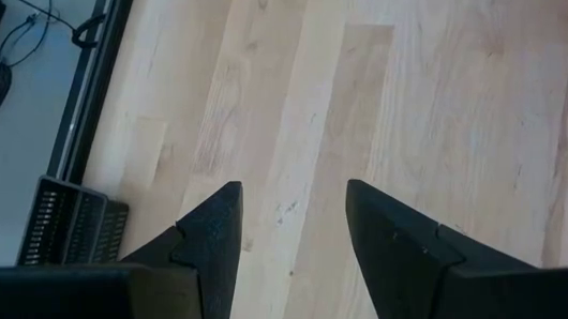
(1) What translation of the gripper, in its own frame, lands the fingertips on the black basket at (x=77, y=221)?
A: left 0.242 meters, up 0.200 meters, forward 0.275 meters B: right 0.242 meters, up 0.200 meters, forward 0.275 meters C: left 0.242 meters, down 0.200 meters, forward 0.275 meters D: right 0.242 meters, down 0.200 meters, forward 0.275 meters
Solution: C
